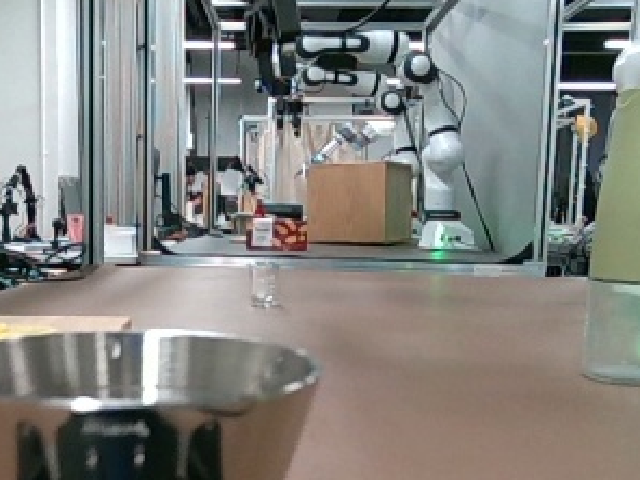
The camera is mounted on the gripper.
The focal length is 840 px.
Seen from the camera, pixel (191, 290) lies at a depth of 137.4 centimeters.
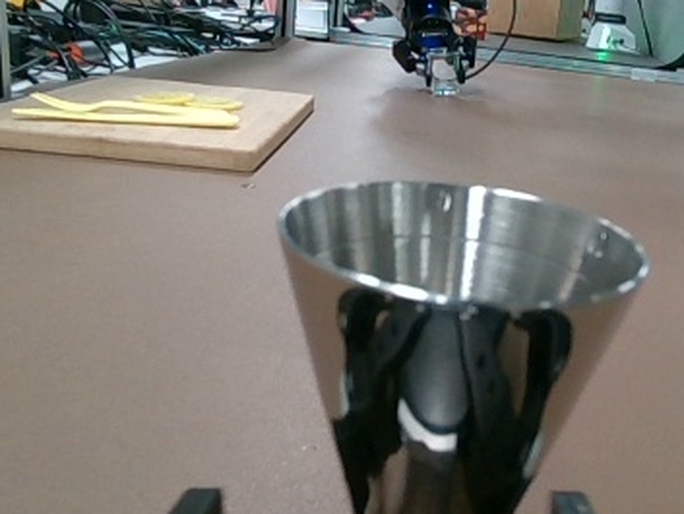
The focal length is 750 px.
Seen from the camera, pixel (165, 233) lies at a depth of 43.8 centimeters.
